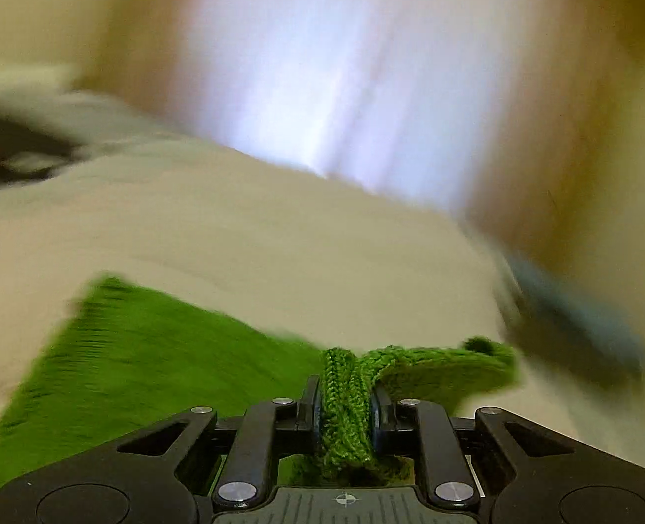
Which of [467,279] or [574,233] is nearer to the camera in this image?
[467,279]

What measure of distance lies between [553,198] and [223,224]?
175.7 cm

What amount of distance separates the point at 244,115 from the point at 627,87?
2093 mm

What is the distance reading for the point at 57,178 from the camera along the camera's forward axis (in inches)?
23.39

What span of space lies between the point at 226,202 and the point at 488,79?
4.876 ft

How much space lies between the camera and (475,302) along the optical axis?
680 millimetres

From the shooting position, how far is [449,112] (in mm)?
1623

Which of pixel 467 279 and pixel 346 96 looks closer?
pixel 467 279

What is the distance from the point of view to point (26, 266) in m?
0.309

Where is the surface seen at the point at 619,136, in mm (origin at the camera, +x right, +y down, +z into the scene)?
(1541, -724, 1431)

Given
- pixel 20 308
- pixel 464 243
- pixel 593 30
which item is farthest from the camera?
pixel 593 30

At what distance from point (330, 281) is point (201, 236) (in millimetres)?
208

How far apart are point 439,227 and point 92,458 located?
3.746 ft

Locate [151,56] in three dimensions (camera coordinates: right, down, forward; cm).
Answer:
(-83.4, -102.3, 148.9)

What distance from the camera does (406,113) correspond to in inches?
64.47

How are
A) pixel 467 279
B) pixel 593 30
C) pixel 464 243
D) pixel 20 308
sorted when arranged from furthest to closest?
pixel 593 30
pixel 464 243
pixel 467 279
pixel 20 308

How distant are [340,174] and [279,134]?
13.65 inches

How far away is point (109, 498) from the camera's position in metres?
0.048

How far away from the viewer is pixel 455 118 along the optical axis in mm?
1630

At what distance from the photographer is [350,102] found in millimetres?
1633

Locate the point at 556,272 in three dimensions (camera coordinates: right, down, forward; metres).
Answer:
(1.273, 0.025, 1.755)

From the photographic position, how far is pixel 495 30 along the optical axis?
4.676 feet
